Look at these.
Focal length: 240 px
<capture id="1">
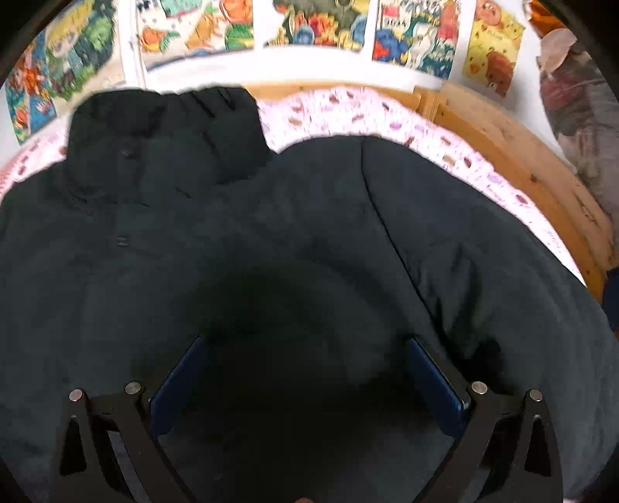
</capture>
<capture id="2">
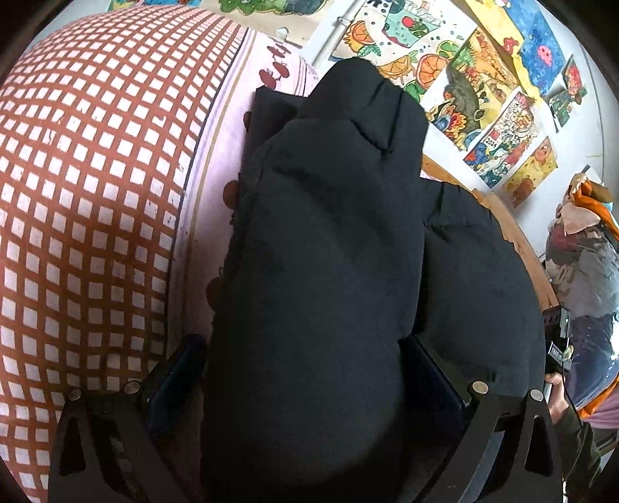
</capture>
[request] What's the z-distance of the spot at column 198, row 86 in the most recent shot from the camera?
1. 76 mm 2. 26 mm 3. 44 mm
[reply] 1
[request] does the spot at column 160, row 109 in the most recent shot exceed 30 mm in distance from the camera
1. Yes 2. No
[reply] 1
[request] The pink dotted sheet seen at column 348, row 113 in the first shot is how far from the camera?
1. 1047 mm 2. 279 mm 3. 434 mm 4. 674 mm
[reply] 2
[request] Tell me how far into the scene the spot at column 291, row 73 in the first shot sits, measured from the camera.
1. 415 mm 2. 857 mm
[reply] 1
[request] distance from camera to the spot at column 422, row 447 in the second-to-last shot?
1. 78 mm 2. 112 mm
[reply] 1
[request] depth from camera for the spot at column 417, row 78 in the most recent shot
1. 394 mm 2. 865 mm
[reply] 1
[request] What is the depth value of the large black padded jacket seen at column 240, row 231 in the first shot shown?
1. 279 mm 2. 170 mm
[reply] 2
